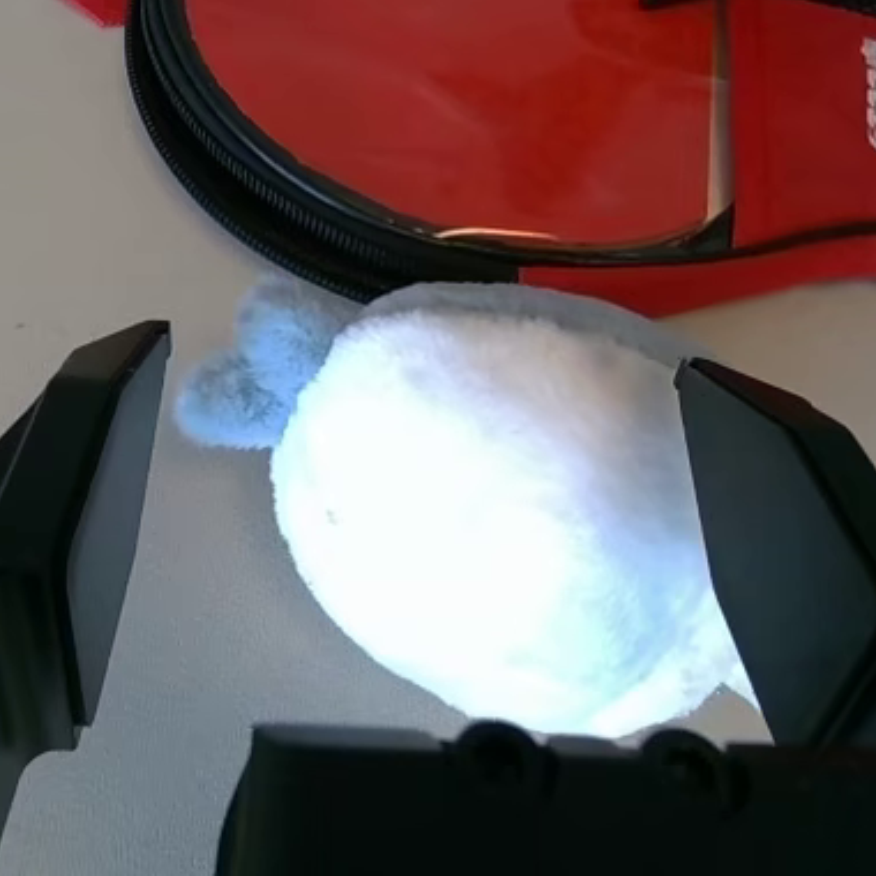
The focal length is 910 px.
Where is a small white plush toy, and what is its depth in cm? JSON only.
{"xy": [473, 439], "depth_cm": 13.8}
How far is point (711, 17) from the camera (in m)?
0.252
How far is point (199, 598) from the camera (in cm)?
18.6
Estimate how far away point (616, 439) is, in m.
0.136
